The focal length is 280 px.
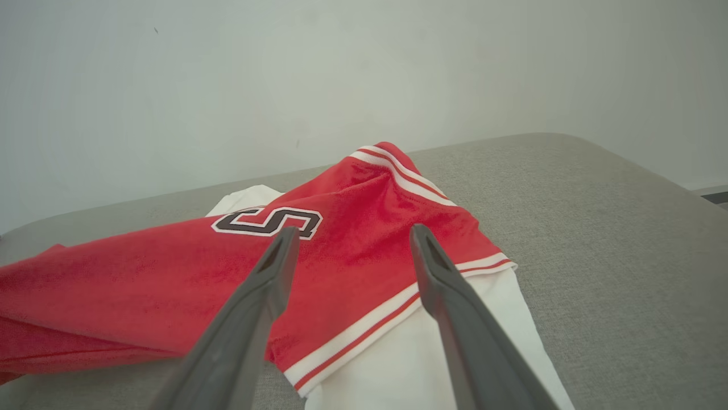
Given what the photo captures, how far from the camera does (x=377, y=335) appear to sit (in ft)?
0.57

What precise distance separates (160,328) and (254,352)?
0.14 m

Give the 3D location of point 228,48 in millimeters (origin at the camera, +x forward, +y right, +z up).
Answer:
(485, -245, 319)

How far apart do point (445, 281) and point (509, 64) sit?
0.58 m

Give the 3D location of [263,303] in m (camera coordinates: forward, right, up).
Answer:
(0.079, -0.029, -0.021)

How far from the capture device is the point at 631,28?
0.47 metres

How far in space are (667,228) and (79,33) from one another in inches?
34.38

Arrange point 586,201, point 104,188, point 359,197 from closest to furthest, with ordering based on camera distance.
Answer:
point 359,197
point 586,201
point 104,188

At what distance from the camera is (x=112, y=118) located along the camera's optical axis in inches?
21.33

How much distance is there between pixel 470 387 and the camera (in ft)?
0.20

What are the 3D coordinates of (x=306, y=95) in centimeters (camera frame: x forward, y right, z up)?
(53.0, -11.3, 25.3)

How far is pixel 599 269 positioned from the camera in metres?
0.20

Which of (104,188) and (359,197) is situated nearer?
(359,197)

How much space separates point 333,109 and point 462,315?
1.777 feet

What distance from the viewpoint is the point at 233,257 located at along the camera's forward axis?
18.6cm

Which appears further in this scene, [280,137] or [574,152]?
[280,137]

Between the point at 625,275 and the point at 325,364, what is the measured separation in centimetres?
21.2

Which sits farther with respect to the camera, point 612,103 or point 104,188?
point 104,188

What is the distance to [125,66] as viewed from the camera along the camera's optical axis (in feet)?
1.62

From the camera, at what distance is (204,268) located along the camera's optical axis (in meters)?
0.18

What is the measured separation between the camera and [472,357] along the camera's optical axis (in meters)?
0.06

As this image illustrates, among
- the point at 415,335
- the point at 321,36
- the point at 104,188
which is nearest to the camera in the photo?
the point at 415,335

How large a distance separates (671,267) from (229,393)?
278 mm
